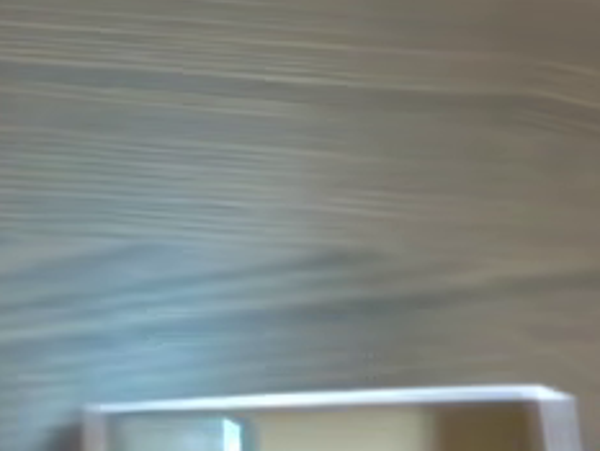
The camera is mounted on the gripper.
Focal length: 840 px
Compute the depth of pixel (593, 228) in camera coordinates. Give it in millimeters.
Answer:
502
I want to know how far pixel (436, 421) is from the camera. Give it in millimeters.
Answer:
435
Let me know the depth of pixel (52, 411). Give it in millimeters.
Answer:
371
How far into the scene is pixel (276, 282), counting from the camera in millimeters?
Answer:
427
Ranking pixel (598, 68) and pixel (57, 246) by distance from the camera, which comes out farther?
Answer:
pixel (598, 68)
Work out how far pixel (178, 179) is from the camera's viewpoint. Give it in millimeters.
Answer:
424
